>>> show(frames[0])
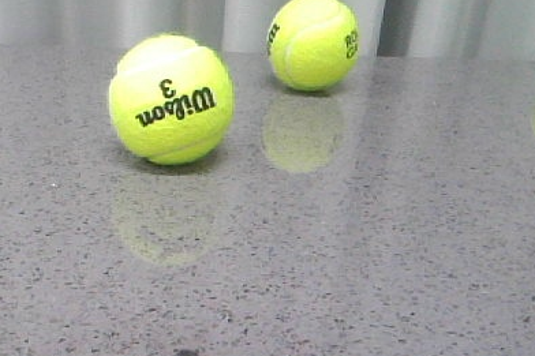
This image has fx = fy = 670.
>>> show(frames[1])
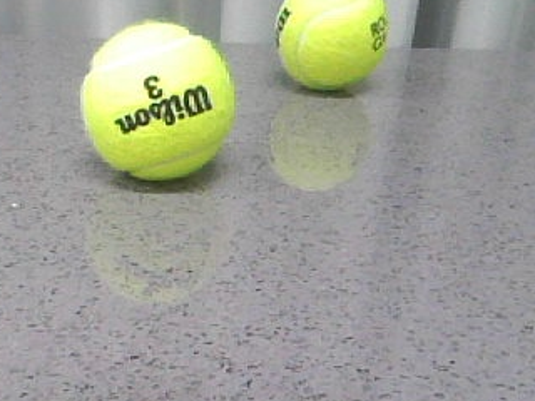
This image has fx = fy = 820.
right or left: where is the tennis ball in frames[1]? left
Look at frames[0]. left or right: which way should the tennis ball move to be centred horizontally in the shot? right
